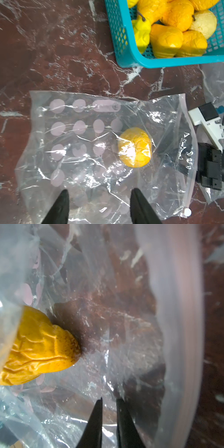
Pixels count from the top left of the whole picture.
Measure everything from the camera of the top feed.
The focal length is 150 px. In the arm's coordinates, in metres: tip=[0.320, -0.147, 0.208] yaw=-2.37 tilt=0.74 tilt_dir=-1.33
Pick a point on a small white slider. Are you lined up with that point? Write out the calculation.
Small white slider: at (187, 213)
Where the gripper would land if lowered vertically: (54, 155)
Offset right in the picture ≈ 0.249 m
Offset up in the picture ≈ -0.111 m
Picture right, in the arm's axes = (cos(yaw), sin(yaw)) = (cos(-2.37), sin(-2.37)) = (-0.717, -0.697)
Picture up, in the arm's axes = (-sin(yaw), cos(yaw)) = (0.697, -0.717)
Move = offset right × picture right + offset up × picture up = 0.249 × (-0.717, -0.697) + (-0.111) × (0.697, -0.717) = (-0.256, -0.094) m
Goal = tip + move = (0.320, -0.147) + (-0.256, -0.094) = (0.064, -0.241) m
Length of the move = √((-0.256)² + (-0.094)²) = 0.273 m
Lined up (within 0.02 m)? 0.273 ≥ 0.02, so no
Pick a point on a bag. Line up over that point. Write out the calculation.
Bag: at (79, 138)
Where the gripper would land if lowered vertically: (54, 155)
Offset right in the picture ≈ 0.044 m
Offset up in the picture ≈ 0.027 m
Picture right, in the arm's axes = (cos(yaw), sin(yaw)) = (cos(-2.37), sin(-2.37)) = (-0.717, -0.697)
Picture up, in the arm's axes = (-sin(yaw), cos(yaw)) = (0.697, -0.717)
Move = offset right × picture right + offset up × picture up = 0.044 × (-0.717, -0.697) + 0.027 × (0.697, -0.717) = (-0.013, -0.050) m
Goal = tip + move = (0.320, -0.147) + (-0.013, -0.050) = (0.307, -0.197) m
Length of the move = √((-0.013)² + (-0.050)²) = 0.052 m
Lined up before moving (within 0.02 m)? 0.052 ≥ 0.02, so no
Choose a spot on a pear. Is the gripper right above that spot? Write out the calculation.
Pear: at (134, 147)
Where the gripper would land if lowered vertically: (54, 155)
Offset right in the picture ≈ 0.131 m
Offset up in the picture ≈ 0.011 m
Picture right, in the arm's axes = (cos(yaw), sin(yaw)) = (cos(-2.37), sin(-2.37)) = (-0.717, -0.697)
Picture up, in the arm's axes = (-sin(yaw), cos(yaw)) = (0.697, -0.717)
Move = offset right × picture right + offset up × picture up = 0.131 × (-0.717, -0.697) + 0.011 × (0.697, -0.717) = (-0.086, -0.099) m
Goal = tip + move = (0.320, -0.147) + (-0.086, -0.099) = (0.234, -0.246) m
Length of the move = √((-0.086)² + (-0.099)²) = 0.131 m
Lined up (within 0.02 m)? 0.131 ≥ 0.02, so no
